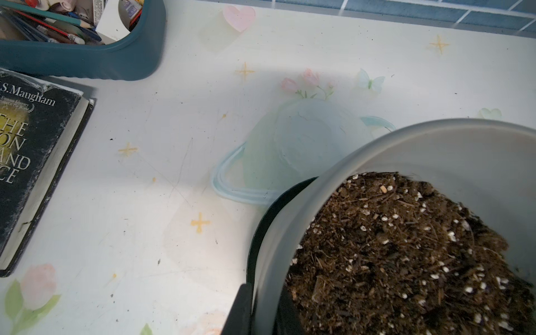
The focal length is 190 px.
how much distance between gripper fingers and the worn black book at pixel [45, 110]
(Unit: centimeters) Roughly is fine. Around 33 cm to the worn black book at pixel [45, 110].
